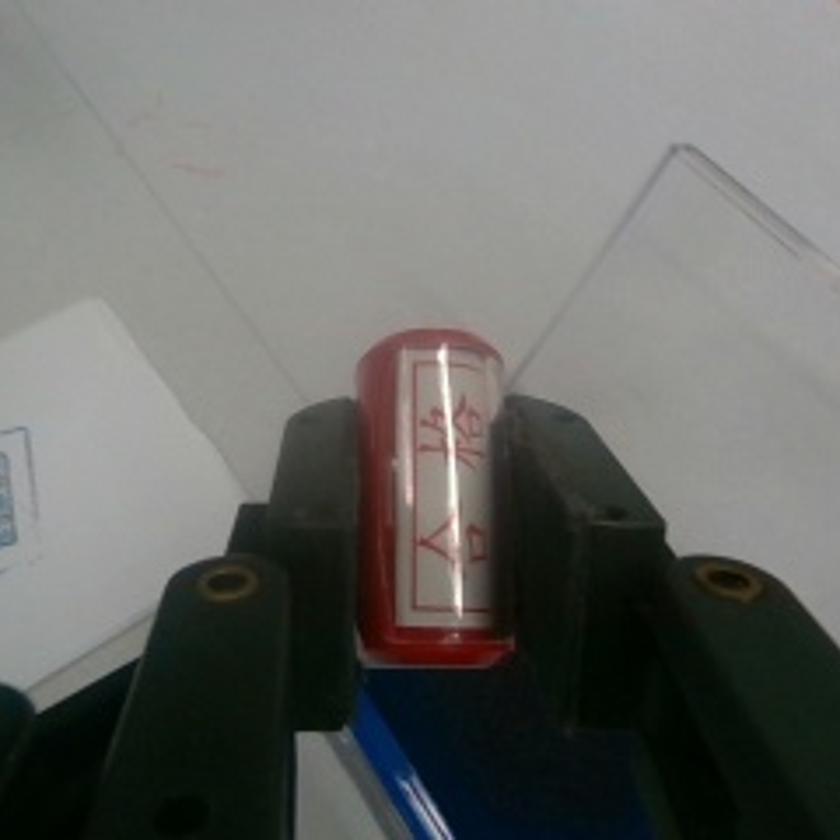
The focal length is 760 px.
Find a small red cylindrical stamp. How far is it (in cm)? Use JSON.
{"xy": [432, 369], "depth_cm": 9.4}
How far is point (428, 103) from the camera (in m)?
0.30
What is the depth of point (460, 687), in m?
0.18
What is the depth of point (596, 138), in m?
0.29
